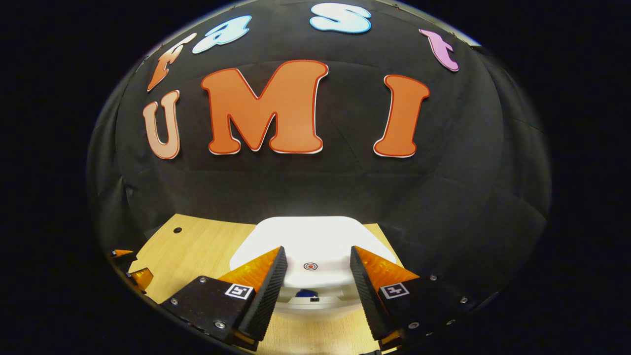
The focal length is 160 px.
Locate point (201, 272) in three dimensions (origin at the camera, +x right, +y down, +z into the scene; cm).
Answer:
(-44.9, 40.4, 39.2)

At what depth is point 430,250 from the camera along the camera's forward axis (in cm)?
53.7

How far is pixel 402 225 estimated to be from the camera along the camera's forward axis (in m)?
0.62

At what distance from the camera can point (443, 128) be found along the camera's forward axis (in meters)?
0.36

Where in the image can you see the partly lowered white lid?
(313, 241)

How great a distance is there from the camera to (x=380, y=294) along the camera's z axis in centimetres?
6.2

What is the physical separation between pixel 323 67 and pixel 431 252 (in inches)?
35.80

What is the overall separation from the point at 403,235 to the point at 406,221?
8.9 centimetres

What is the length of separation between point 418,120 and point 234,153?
21.66 inches

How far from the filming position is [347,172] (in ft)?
1.52

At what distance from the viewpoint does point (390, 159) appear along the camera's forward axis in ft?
1.45

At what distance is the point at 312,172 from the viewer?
0.46 metres

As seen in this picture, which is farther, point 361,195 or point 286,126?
point 361,195

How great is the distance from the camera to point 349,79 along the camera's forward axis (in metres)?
0.30

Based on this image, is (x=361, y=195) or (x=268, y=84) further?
(x=361, y=195)

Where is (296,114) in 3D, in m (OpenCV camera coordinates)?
(-0.048, -0.186, 0.350)

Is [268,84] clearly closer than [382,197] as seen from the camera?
Yes

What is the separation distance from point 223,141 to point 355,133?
14.46 inches
